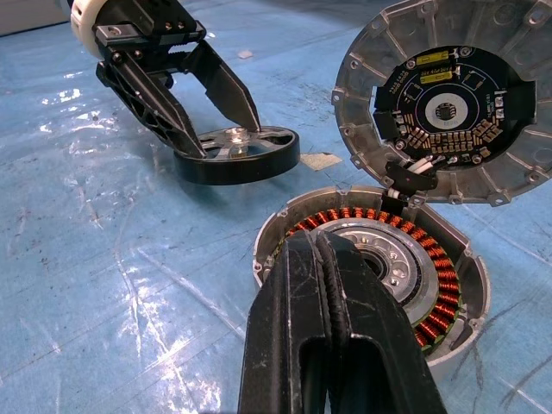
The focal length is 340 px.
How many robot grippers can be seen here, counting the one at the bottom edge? There are two grippers in view.
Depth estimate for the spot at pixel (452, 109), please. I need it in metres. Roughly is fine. 0.13
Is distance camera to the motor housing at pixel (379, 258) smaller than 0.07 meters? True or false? false
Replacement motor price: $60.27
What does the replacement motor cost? The replacement motor costs $60.27.
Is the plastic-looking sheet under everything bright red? No, it's blue.
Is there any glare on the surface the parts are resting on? Yes, shiny glare on the left.
